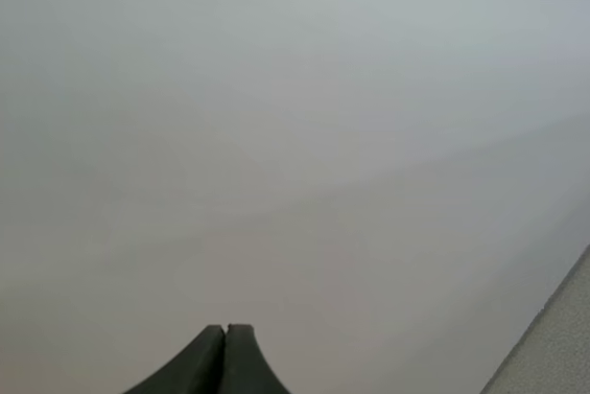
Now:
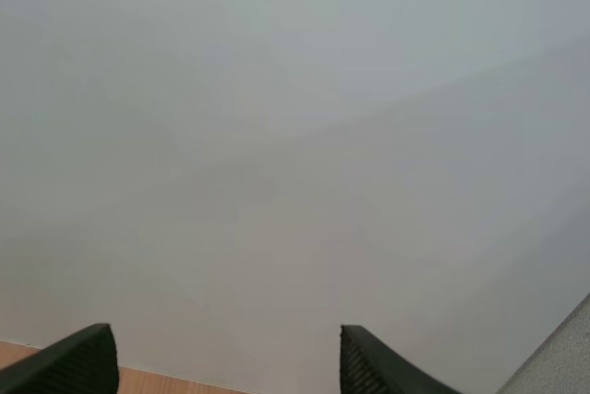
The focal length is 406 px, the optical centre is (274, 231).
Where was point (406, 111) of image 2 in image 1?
[343, 193]
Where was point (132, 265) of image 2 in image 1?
[88, 324]
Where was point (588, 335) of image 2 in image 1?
out of view
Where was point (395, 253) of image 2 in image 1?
[337, 316]
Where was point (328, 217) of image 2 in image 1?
[276, 283]
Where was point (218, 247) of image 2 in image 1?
[174, 308]
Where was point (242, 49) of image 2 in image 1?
[203, 137]
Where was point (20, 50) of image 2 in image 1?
[2, 126]
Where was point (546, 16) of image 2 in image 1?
[450, 126]
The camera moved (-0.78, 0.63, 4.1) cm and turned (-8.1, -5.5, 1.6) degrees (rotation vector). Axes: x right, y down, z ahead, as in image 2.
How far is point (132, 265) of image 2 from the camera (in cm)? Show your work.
In image 1: (88, 324)
Lens distortion: small
With the camera's turn undone = (88, 324) rotated by (8.1, 5.5, -1.6) degrees = (139, 267)
Shift in x = 139 - 132 = 7 px, too small to triangulate
Estimated depth ≈ 43.5 cm
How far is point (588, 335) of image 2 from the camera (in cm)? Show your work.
In image 1: out of view, so can't triangulate
Estimated depth ≈ 44.6 cm
